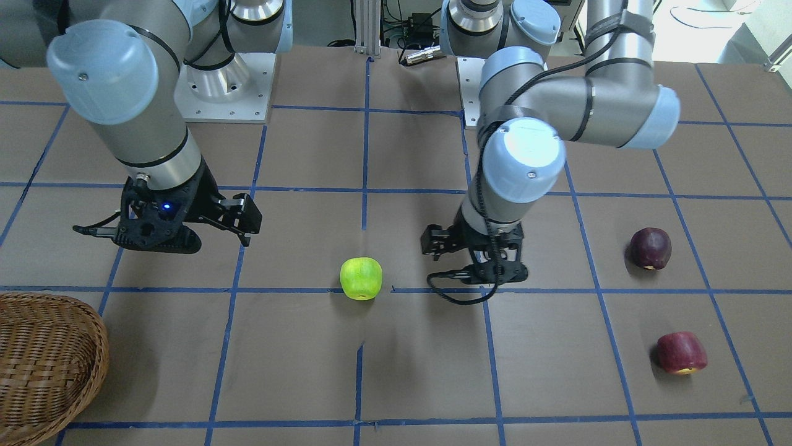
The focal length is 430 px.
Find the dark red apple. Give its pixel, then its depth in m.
(652, 249), 0.859 m
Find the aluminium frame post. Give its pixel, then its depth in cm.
(368, 13), 109.0 cm
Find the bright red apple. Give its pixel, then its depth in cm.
(679, 353), 75.5 cm
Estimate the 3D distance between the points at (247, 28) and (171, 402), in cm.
73.5
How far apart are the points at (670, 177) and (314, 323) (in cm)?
89.3
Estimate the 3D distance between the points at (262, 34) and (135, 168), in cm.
60.0
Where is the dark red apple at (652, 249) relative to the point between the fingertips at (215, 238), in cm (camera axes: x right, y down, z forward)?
77.3, 3.0, 23.2
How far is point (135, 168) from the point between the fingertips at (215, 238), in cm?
21.3
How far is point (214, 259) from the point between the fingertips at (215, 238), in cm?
26.9
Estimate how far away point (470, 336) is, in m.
0.818
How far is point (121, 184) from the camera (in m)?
0.948
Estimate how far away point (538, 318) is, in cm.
84.1
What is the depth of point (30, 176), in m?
0.945
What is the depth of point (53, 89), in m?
1.088
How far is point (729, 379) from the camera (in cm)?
80.1
